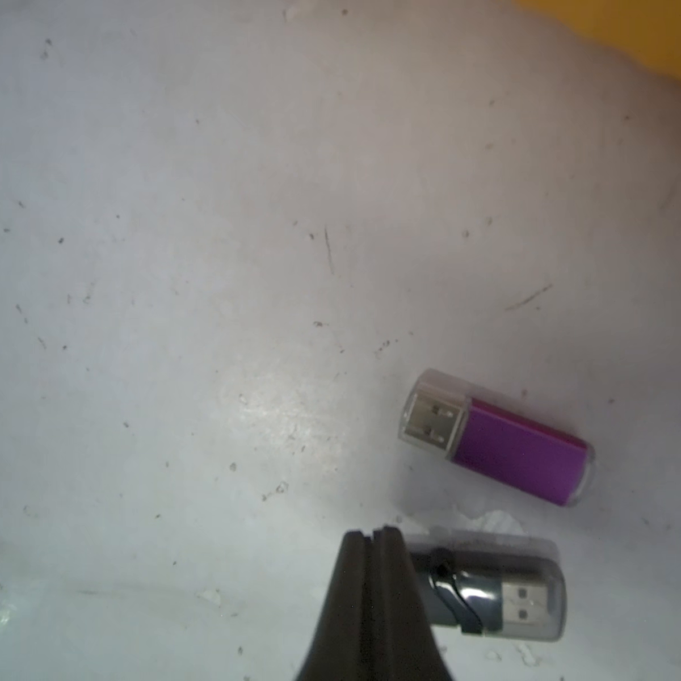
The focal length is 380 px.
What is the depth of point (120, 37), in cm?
11.3
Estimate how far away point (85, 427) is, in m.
0.131
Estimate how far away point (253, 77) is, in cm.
10.7
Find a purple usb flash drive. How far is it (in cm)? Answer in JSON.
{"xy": [490, 441], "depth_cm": 10.1}
